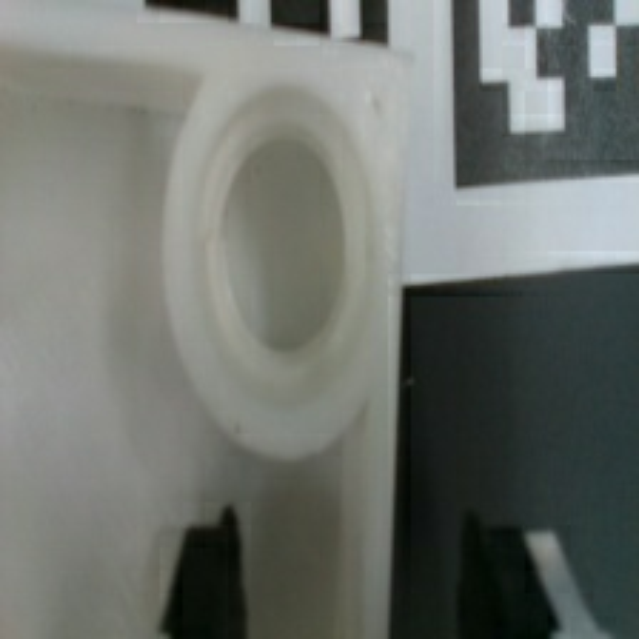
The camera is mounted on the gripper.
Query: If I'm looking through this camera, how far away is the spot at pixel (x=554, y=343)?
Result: 9.9 cm
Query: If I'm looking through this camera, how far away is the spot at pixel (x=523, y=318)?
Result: 9.8 cm
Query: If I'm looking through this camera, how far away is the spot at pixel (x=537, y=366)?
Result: 9.9 cm
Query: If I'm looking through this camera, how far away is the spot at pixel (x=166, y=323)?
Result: 9.0 cm
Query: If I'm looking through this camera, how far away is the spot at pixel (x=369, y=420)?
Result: 9.4 cm
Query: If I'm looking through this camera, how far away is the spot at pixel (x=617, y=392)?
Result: 10.1 cm
